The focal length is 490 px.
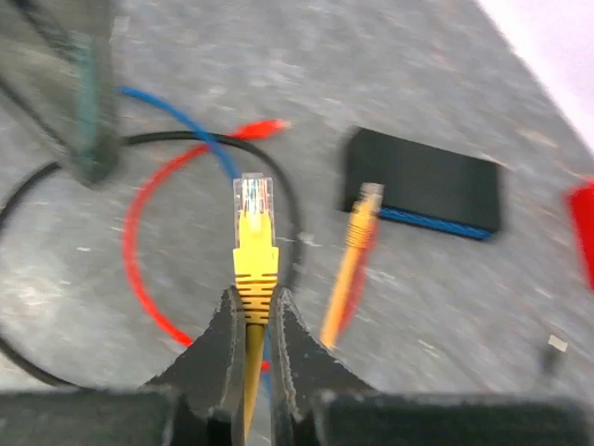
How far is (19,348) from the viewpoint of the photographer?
29.9 centimetres

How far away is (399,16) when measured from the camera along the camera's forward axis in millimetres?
513

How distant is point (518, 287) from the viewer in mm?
436

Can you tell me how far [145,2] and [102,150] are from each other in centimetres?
33.2

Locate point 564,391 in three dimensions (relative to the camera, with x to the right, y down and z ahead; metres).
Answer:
(0.219, 0.139, 0.412)

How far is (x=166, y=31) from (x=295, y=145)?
0.485ft

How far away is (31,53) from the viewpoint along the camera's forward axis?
13.4 centimetres

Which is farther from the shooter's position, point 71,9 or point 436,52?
point 436,52

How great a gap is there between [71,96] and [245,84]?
298 millimetres

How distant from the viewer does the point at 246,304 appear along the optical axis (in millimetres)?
128

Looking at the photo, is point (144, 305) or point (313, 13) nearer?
point (144, 305)

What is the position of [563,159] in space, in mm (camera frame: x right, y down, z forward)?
(265, -63, 510)

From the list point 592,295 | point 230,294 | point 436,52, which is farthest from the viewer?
point 436,52

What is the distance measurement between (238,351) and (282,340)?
1.1cm

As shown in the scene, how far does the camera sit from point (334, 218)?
40.4cm

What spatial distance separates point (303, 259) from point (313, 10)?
0.821 ft

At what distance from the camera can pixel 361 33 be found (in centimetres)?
48.8

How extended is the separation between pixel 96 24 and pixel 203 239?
0.772 ft

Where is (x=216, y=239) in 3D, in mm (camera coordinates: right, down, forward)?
(-61, 13, 366)

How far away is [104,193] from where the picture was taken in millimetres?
352

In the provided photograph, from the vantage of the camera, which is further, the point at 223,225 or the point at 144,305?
the point at 223,225

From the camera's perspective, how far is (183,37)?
42.3cm

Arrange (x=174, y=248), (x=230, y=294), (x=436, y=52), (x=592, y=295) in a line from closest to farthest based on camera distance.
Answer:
(x=230, y=294), (x=174, y=248), (x=592, y=295), (x=436, y=52)
